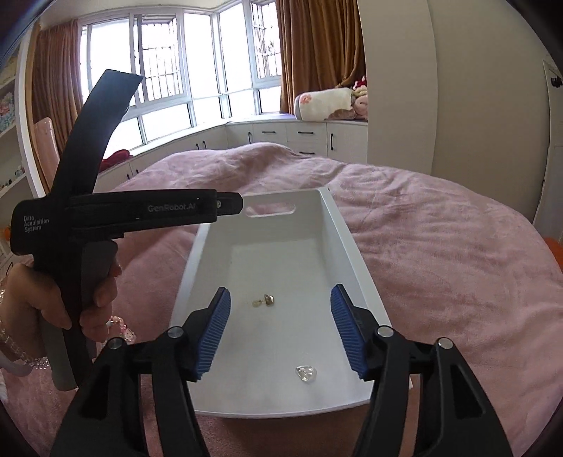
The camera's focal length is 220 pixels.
Given the point at [362, 63] and the long white plastic tray at [352, 243], the farther one from the lens is the point at [362, 63].
Between the point at [410, 115] and the small gold earring at [266, 300], the nearer to the camera turns out to be the small gold earring at [266, 300].
Ranking the point at [328, 115] and the point at [242, 269] by depth, the farther comes out as the point at [328, 115].
Given the point at [159, 127] and the point at [233, 313], the farther one from the lens is the point at [159, 127].
The distance from the camera to the point at [274, 239] is 0.376 m.
The segment joining the long white plastic tray at [352, 243] and the small gold earring at [266, 300] has a length of 0.140 m.
